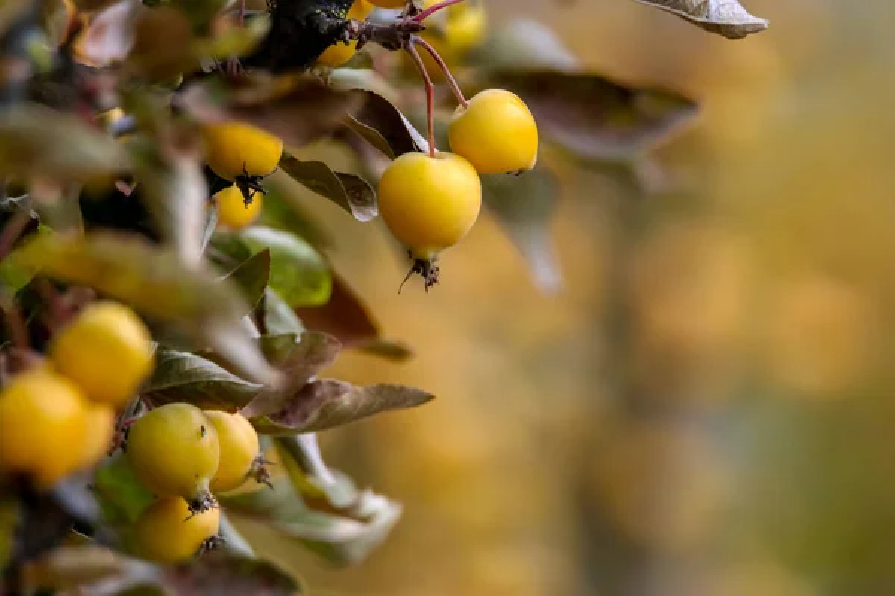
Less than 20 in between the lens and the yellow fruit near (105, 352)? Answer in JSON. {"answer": true}
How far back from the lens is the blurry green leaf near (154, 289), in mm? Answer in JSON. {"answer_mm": 312}
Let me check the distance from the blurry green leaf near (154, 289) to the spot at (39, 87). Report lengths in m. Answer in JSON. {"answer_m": 0.092}
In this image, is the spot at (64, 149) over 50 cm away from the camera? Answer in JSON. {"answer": false}
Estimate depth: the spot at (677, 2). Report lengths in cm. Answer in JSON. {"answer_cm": 45.2}
